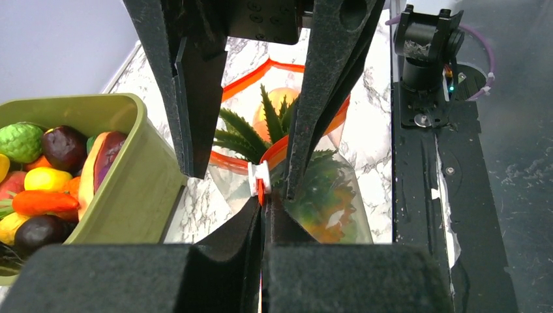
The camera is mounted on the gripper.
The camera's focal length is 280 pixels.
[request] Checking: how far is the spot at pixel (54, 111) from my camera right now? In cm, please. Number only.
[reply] 50.0
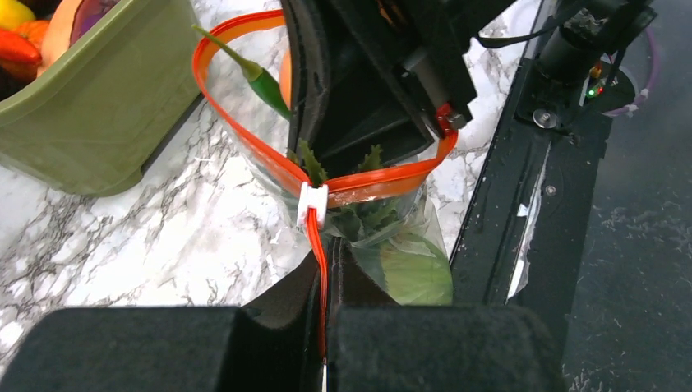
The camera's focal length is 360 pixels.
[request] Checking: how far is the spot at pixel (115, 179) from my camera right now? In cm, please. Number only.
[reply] 36.7
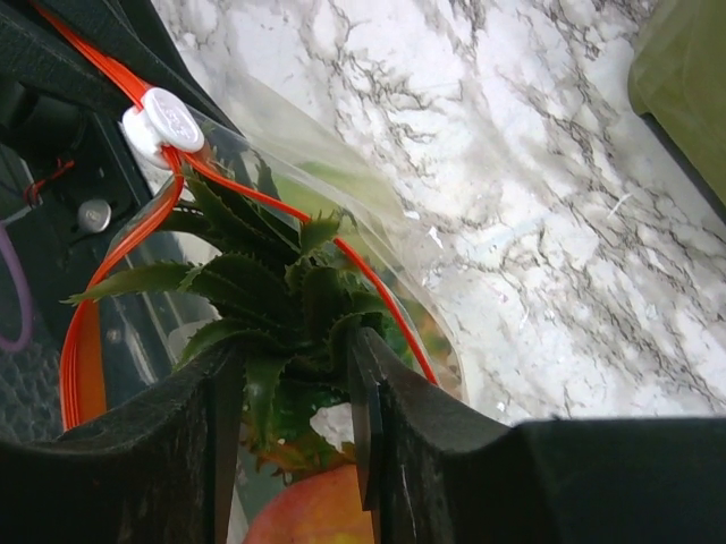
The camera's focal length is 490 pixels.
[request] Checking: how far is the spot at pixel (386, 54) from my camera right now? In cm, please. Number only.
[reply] 40.0
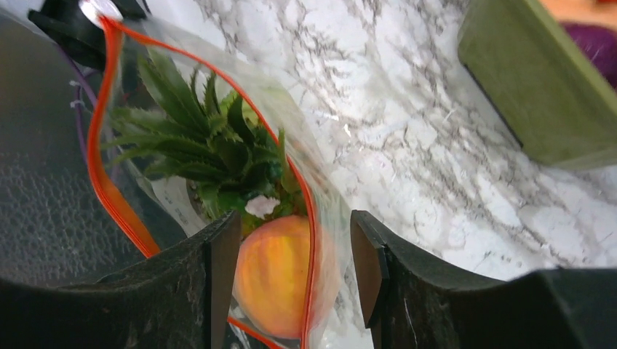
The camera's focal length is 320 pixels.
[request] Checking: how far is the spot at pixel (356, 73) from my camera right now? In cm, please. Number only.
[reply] 43.3
